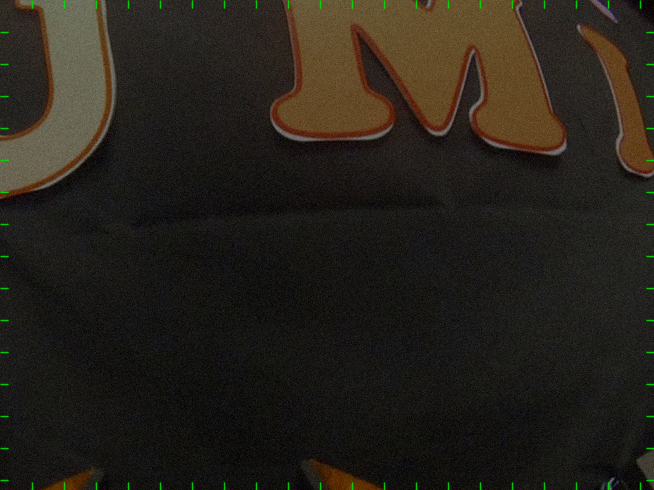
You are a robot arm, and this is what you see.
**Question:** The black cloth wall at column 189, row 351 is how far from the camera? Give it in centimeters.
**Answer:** 42.2 centimeters.

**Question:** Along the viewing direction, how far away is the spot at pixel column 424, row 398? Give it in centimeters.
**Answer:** 49.5 centimeters.

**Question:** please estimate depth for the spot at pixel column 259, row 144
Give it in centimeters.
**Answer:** 38.0 centimeters.

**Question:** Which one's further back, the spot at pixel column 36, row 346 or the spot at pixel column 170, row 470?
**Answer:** The spot at pixel column 170, row 470.

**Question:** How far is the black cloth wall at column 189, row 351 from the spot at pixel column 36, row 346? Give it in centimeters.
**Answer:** 20.8 centimeters.

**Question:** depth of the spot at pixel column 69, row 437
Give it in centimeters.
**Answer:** 42.6 centimeters.

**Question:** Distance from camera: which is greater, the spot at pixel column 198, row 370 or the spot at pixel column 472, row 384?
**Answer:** The spot at pixel column 472, row 384.

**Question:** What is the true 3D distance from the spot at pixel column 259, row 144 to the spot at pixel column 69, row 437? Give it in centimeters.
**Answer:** 53.6 centimeters.

